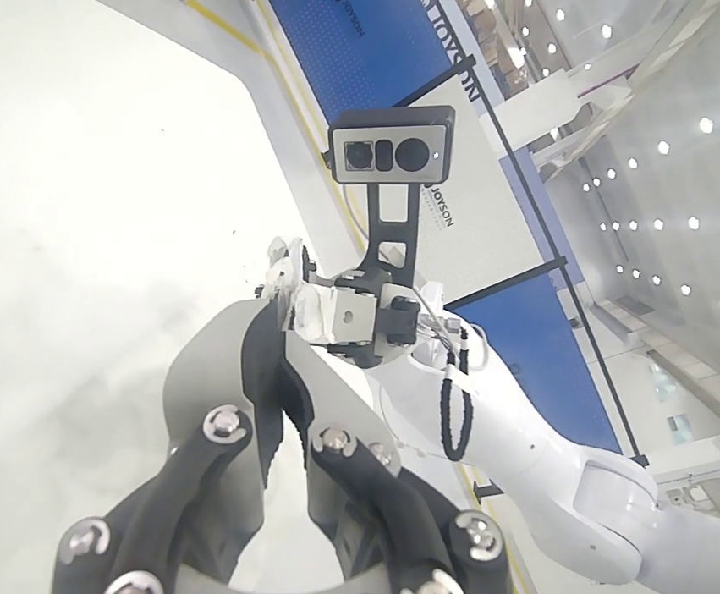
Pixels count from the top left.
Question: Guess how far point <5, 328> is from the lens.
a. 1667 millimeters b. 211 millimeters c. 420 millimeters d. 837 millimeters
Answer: b.

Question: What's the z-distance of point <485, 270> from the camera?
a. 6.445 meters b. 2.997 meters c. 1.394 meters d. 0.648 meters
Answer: b.

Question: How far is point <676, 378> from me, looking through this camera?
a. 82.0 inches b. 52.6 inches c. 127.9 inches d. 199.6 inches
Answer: d.

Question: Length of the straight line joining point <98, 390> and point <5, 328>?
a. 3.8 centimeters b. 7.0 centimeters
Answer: b.

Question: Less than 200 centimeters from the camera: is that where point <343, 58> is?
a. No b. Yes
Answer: a.

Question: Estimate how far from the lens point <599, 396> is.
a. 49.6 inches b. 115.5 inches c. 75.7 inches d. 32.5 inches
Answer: b.

